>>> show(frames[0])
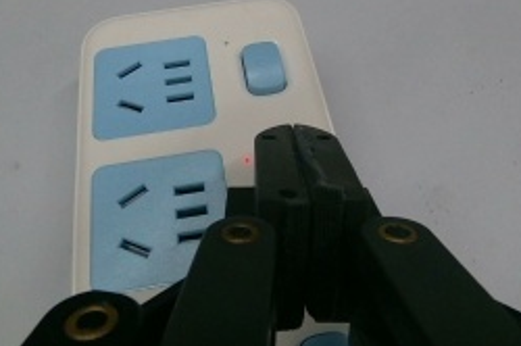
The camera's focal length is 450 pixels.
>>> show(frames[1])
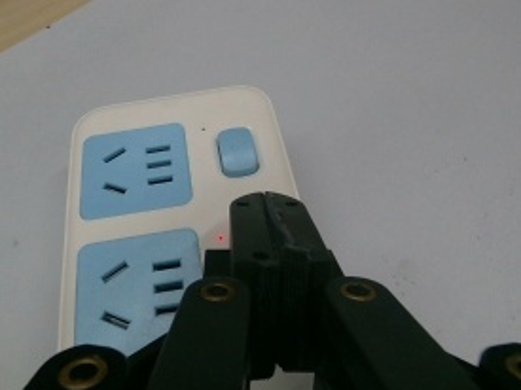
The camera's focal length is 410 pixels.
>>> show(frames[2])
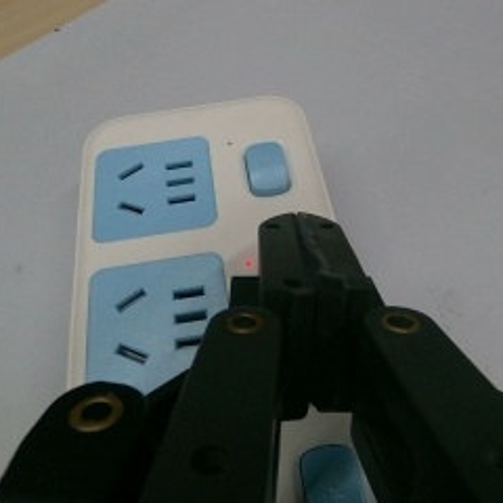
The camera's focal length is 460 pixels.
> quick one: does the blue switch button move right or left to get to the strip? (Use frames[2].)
left
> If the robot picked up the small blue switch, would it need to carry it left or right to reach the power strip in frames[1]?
left
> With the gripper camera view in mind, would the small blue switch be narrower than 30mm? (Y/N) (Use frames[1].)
Y
